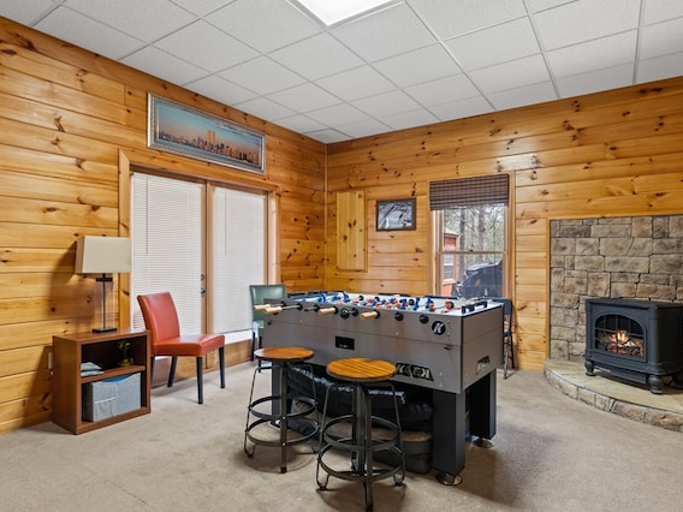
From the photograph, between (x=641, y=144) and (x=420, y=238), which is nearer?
(x=641, y=144)

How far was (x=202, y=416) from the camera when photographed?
329 centimetres

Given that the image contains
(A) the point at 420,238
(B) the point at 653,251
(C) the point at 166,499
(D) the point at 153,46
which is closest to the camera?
(C) the point at 166,499

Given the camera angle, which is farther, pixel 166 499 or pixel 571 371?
pixel 571 371

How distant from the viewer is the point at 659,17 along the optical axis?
9.92ft

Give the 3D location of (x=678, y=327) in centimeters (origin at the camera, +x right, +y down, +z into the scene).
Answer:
(279, 59, 353)

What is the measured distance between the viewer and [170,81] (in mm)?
4027

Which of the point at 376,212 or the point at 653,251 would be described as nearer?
the point at 653,251

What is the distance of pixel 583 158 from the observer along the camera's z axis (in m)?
4.42

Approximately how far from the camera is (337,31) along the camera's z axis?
10.4 ft

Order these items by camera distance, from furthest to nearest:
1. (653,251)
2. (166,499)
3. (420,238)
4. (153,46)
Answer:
(420,238), (653,251), (153,46), (166,499)

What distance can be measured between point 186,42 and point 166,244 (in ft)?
6.35

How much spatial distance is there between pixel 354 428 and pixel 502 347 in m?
1.20

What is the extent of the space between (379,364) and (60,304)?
2.61 metres

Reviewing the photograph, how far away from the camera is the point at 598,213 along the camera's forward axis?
14.2 ft

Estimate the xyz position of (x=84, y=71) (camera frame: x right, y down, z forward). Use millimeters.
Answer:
(-2143, -1540, 3414)

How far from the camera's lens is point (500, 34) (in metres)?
3.23

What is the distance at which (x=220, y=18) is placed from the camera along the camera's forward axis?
298 centimetres

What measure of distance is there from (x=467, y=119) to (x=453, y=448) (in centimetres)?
396

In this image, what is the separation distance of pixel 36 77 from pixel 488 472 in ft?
13.8

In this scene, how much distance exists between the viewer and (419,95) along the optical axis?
4.42 m

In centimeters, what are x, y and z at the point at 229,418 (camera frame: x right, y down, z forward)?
(-89, 128, 325)

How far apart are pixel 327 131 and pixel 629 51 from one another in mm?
3339
